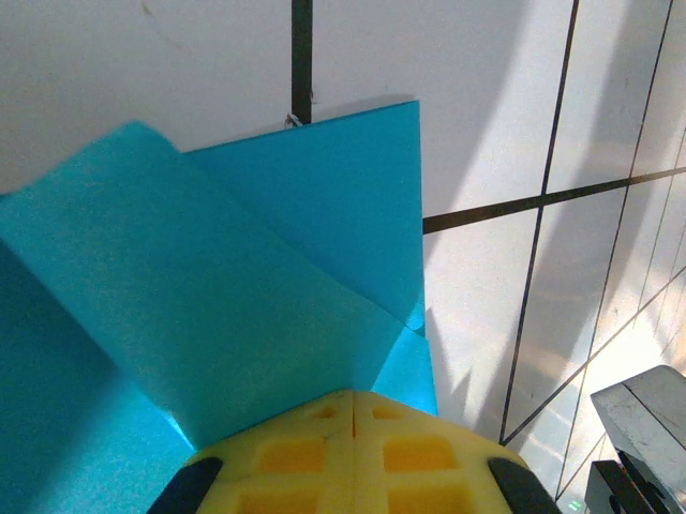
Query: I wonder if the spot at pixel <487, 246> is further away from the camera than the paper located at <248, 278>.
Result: Yes.
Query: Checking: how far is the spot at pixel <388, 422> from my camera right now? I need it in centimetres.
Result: 7.6 cm.
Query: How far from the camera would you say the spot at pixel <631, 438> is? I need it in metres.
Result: Depth: 0.108 m.
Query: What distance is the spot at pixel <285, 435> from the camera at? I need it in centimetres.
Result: It's about 7.2 cm away.
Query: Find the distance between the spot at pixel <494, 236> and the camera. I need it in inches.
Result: That's 4.8 in.
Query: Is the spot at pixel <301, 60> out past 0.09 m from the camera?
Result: No.
